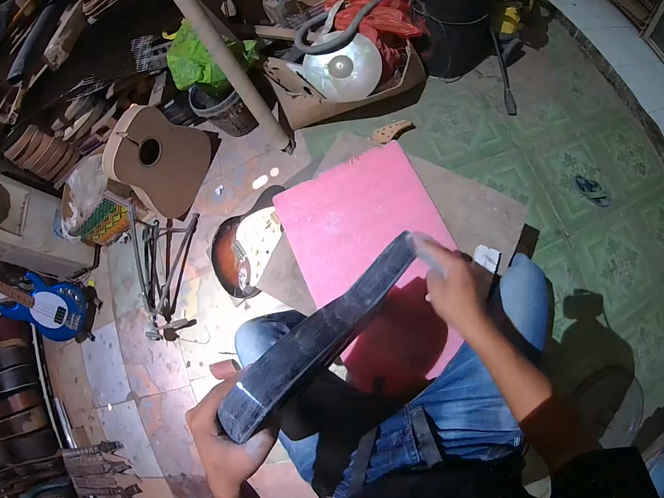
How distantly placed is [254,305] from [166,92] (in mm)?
1010

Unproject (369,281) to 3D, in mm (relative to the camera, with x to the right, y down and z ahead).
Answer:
(49, 42, 421)

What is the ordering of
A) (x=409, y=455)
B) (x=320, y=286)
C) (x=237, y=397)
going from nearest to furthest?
(x=237, y=397), (x=409, y=455), (x=320, y=286)

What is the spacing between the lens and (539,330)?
49.0cm

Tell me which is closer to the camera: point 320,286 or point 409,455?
point 409,455

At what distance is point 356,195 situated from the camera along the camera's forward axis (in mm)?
740

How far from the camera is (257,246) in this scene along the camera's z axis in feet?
3.81

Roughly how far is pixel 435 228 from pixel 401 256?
294 mm

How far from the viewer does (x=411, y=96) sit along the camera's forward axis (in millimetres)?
1206

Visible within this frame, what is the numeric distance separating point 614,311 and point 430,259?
41.15 inches

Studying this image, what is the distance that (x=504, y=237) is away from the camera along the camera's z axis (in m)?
0.65

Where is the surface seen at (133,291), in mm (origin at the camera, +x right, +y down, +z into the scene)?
(-951, 199, 1334)

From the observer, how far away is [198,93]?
47.26 inches

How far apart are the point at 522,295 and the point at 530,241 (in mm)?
598

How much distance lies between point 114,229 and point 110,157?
0.56m

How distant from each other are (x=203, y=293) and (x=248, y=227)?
330 millimetres

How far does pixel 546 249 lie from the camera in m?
0.98

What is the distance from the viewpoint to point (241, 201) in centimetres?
128.2

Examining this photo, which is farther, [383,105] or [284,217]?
[383,105]

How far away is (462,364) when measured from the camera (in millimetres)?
526

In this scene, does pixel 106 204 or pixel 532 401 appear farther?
pixel 106 204

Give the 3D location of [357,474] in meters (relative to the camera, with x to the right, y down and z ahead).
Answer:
(0.032, 0.355, 0.425)

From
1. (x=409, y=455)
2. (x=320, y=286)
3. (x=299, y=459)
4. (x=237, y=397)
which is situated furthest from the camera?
(x=320, y=286)
